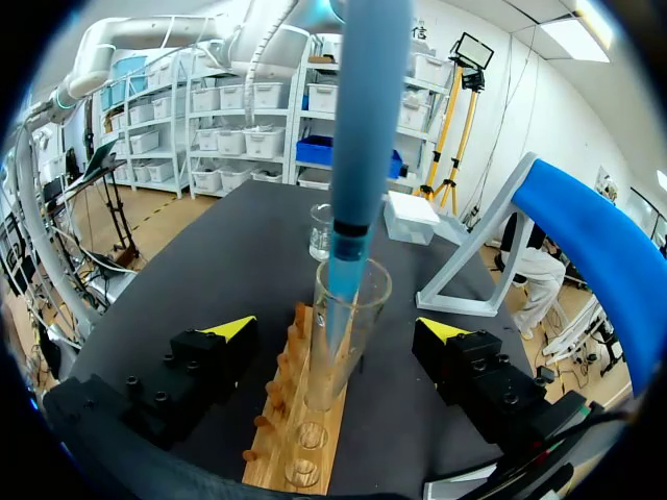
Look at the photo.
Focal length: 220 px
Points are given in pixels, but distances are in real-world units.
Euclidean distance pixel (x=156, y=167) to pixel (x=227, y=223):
2.7 m.
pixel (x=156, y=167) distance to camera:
1.9 m.
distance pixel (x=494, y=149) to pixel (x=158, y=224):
3.5 m.
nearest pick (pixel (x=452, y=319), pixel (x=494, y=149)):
Pixel (x=452, y=319).
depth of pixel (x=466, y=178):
2.1 m.
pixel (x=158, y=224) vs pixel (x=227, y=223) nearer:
Pixel (x=227, y=223).
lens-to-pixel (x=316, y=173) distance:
2.1 m.
